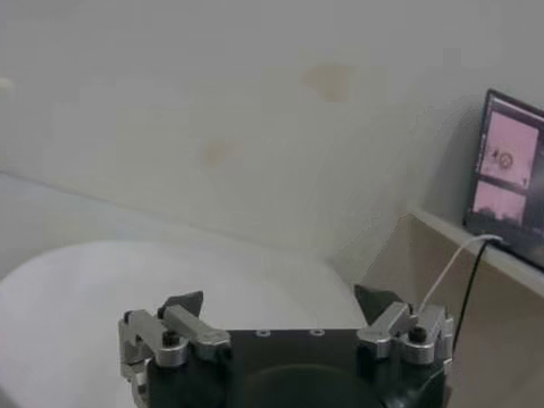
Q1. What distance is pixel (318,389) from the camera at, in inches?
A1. 4.9 in

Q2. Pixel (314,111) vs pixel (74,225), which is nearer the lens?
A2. Pixel (74,225)

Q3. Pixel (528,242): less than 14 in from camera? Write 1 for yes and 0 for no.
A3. 0

